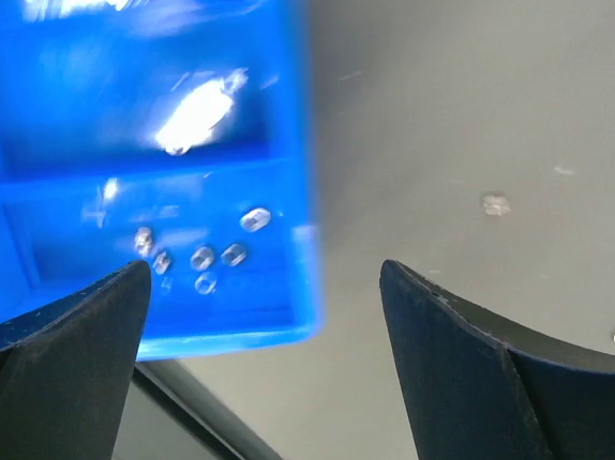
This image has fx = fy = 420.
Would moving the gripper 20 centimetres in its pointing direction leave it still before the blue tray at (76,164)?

no

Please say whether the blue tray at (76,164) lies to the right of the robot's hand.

no

